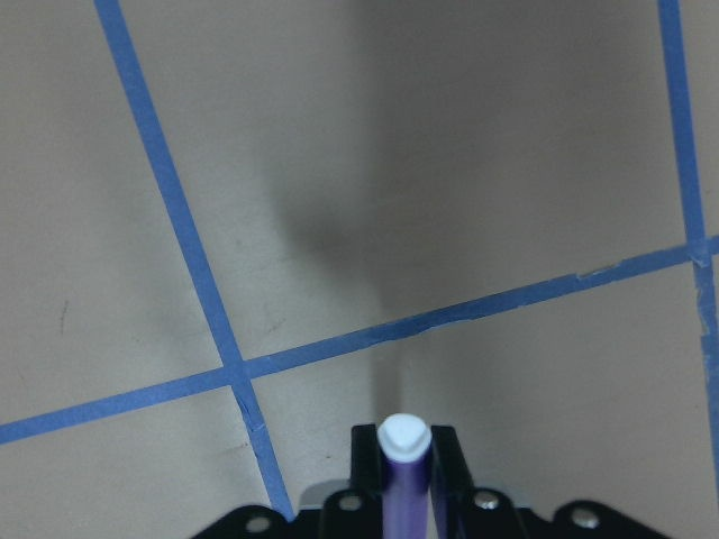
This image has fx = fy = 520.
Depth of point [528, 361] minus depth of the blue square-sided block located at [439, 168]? I don't see any blue square-sided block in this image.
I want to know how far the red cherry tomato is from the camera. The camera can't see the red cherry tomato from here.
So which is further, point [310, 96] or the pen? Point [310, 96].
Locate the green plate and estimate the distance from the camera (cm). I can't spot any green plate.
